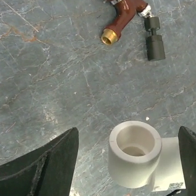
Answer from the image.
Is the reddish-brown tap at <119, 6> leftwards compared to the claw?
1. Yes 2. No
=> 1
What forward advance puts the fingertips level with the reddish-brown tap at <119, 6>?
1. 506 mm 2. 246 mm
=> 2
